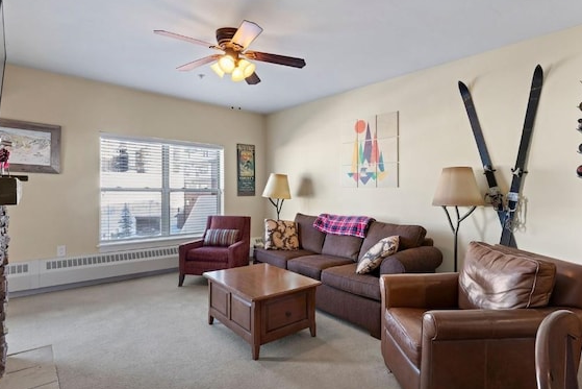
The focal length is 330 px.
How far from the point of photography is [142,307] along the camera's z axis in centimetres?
339

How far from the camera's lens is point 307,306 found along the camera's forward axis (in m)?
2.66

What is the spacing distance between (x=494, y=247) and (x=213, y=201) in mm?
4176

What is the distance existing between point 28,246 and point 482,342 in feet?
14.5

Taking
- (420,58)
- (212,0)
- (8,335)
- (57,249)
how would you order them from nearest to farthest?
(212,0), (8,335), (420,58), (57,249)

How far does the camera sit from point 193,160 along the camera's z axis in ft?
16.8

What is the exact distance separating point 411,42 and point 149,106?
3.47 metres

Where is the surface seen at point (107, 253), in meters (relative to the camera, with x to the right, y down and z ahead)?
(-2.33, 0.76, 4.27)

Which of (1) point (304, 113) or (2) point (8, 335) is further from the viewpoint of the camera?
(1) point (304, 113)

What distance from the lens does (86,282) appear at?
410 centimetres

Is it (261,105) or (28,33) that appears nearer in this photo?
(28,33)

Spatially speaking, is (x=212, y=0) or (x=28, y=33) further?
(x=28, y=33)

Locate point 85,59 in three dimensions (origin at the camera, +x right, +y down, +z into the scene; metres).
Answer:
(-2.12, -1.39, 3.45)

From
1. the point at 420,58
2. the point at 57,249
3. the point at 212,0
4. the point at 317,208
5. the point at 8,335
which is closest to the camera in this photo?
the point at 212,0

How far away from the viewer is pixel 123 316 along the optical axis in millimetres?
3144

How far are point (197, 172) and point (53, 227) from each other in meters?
1.96

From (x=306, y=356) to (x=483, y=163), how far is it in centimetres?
236

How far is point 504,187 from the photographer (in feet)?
9.70

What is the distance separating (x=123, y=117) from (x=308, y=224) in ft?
9.25

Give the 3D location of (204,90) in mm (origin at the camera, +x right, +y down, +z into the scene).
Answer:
(-1150, -1393, 4408)

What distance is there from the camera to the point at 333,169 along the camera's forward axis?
181 inches

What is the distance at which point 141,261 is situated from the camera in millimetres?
4484

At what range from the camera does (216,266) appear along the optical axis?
13.3 ft
